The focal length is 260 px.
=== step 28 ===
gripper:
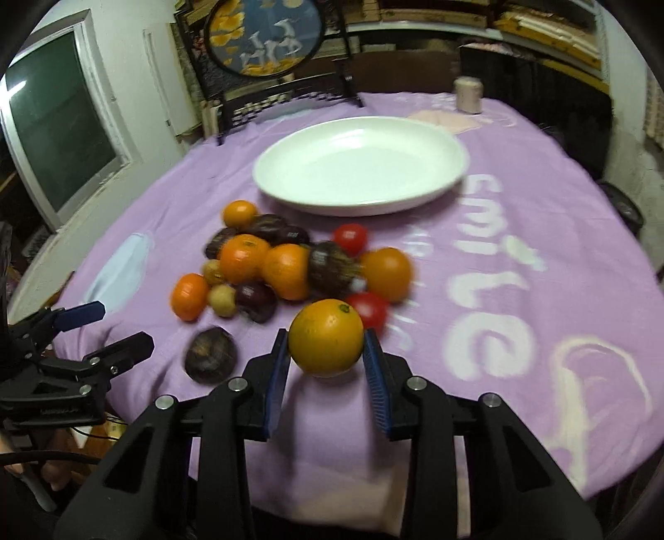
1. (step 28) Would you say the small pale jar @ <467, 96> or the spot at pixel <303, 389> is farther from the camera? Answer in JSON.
{"result": "small pale jar @ <467, 96>"}
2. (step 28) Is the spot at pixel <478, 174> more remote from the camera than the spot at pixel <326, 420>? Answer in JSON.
{"result": true}
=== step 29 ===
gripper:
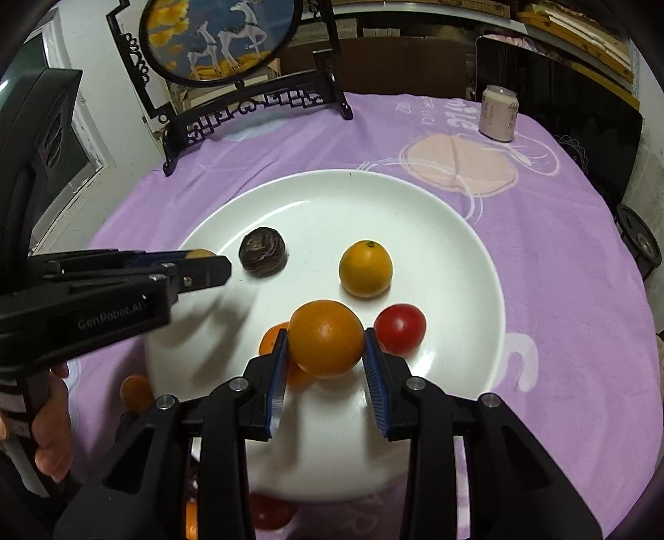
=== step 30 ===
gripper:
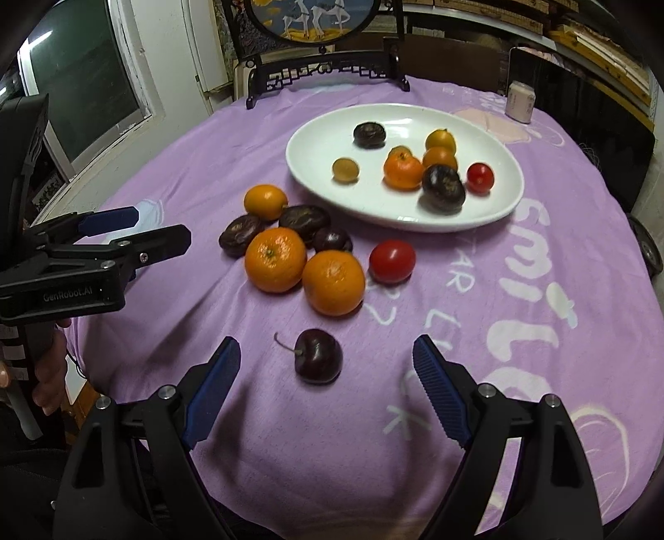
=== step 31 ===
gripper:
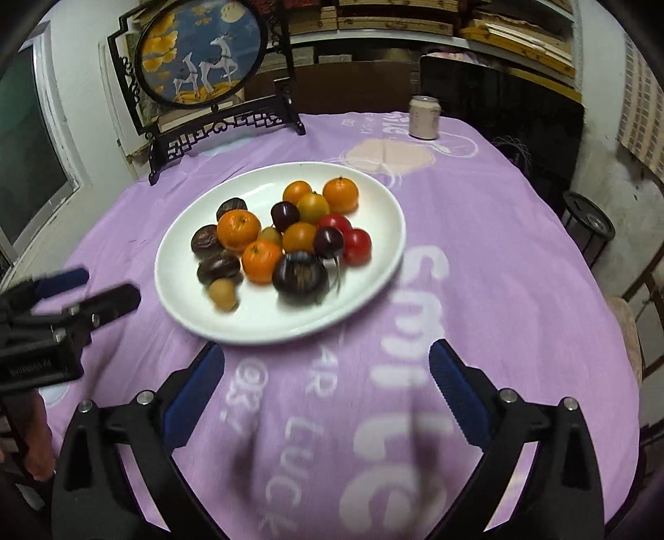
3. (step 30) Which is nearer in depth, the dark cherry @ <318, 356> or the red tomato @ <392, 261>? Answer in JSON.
{"result": "dark cherry"}
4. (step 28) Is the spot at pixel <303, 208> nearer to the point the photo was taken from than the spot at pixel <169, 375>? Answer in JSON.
{"result": false}
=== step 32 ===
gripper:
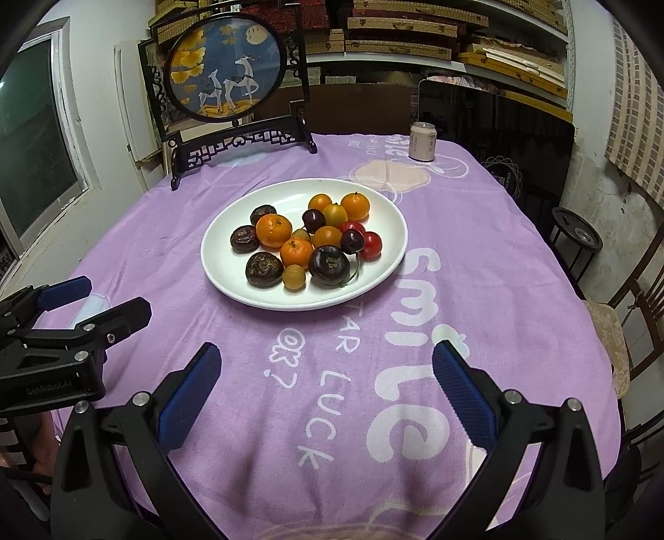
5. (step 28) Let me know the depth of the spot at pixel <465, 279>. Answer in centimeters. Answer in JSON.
{"result_cm": 17}
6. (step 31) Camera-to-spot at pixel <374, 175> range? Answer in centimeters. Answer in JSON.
{"result_cm": 35}
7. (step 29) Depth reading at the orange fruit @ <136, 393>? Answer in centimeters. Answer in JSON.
{"result_cm": 13}
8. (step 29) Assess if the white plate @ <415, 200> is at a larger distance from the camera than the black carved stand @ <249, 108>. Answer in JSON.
{"result": false}
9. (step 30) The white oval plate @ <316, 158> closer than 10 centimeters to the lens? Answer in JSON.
{"result": false}
